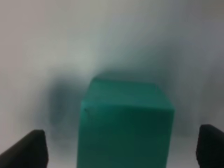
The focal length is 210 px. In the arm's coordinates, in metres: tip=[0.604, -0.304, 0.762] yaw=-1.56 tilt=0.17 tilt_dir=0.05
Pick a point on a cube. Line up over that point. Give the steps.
Cube: at (126, 122)
Where the gripper would land: (119, 139)
Error right in the picture ≈ 0.003 m
Error up in the picture ≈ 0.016 m
Picture right, in the arm's axes = (cos(yaw), sin(yaw)) = (cos(-1.56), sin(-1.56)) = (0.011, -1.000)
Picture up, in the arm's axes = (-sin(yaw), cos(yaw)) = (1.000, 0.011)
Move = error right × picture right + error up × picture up = 0.003 × (0.011, -1.000) + 0.016 × (1.000, 0.011) = (0.016, -0.003) m
Goal = tip + move = (0.604, -0.304) + (0.016, -0.003) = (0.620, -0.307) m
Length of the move = √(0.016² + (-0.003)²) = 0.016 m
Lined up before moving (within 0.02 m)? 0.016 < 0.02, so yes
